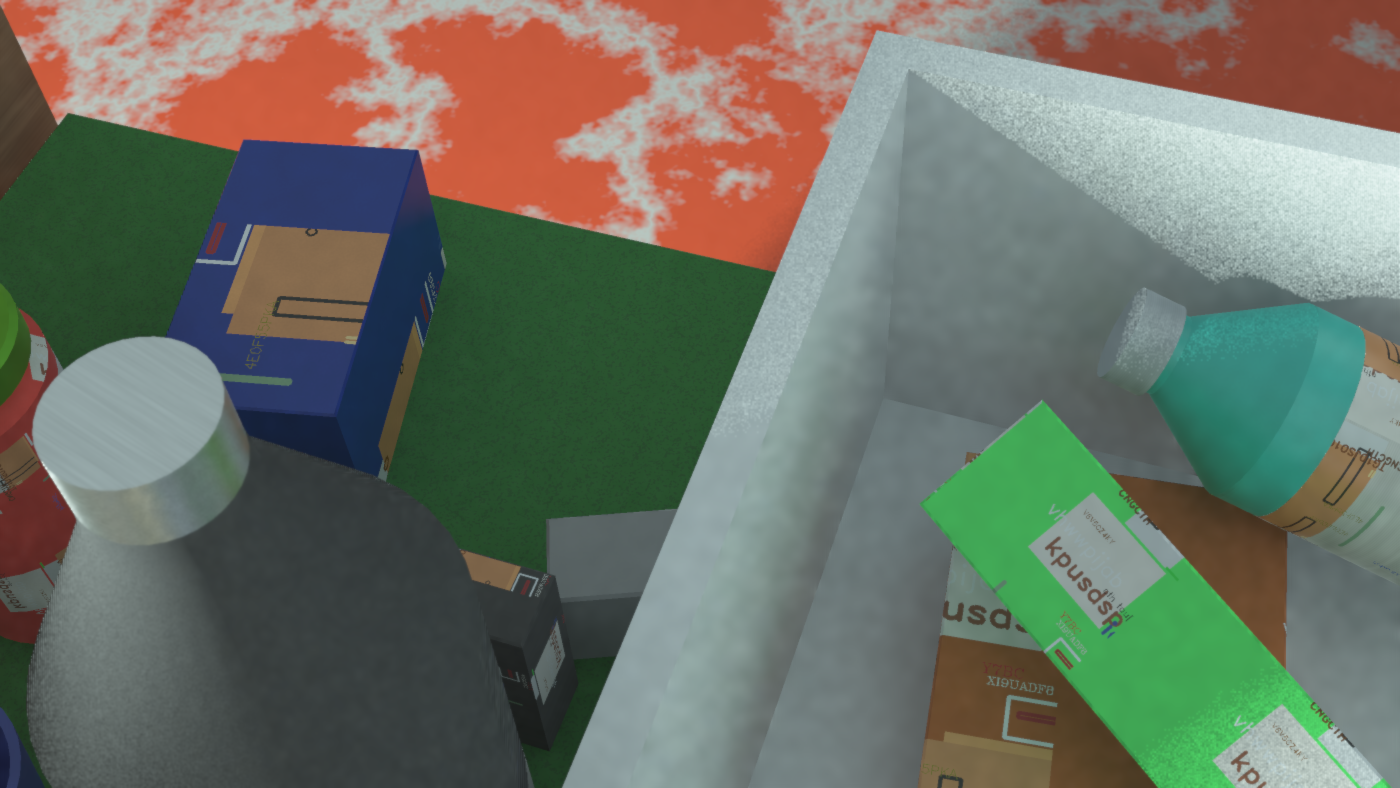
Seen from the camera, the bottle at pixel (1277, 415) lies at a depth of 0.480 metres.
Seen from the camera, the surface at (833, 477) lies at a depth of 0.567 metres.
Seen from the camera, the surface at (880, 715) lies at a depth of 0.565 metres.
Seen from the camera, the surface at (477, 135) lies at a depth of 1.692 metres.
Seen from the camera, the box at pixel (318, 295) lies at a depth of 0.601 metres.
